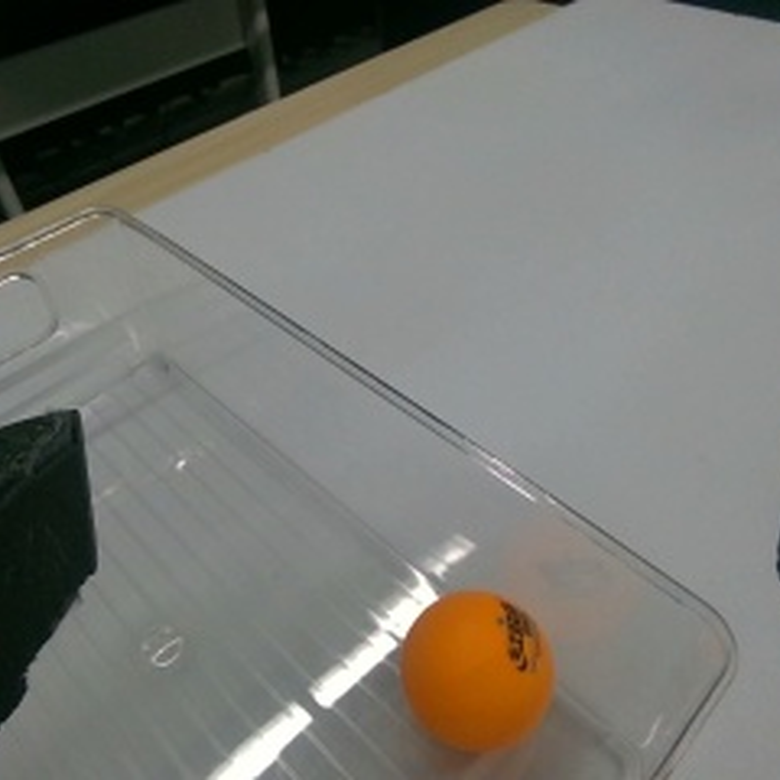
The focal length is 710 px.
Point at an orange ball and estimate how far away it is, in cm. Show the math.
Pixel: (476, 651)
Edges: (401, 671), (554, 671)
Apparent size = 554 - 401 = 153 px
Real size ~ 3.8 cm
Distance from the camera = focal length * real size / apparent size = 710 * 3.8 / 153 = 17.6 cm
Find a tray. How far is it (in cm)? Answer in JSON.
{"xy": [303, 508], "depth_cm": 26.1}
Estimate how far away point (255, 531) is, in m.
0.26
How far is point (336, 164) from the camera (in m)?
0.45
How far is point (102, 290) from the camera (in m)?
0.35
